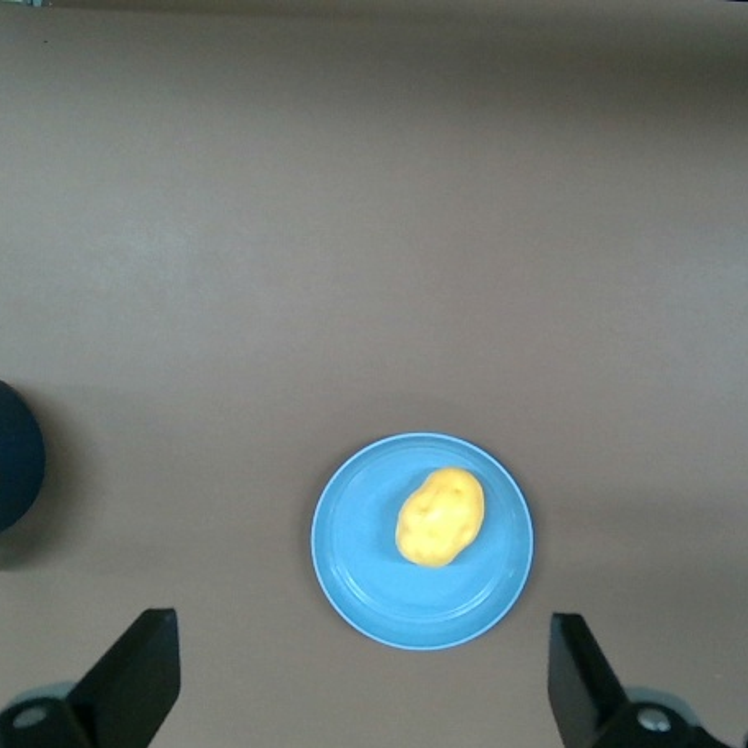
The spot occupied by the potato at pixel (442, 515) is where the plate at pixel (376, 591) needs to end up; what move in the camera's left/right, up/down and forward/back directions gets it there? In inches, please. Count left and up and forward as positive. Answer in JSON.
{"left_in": -2.3, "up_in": 3.1, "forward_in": -1.9}
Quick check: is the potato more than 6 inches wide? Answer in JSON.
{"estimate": false}
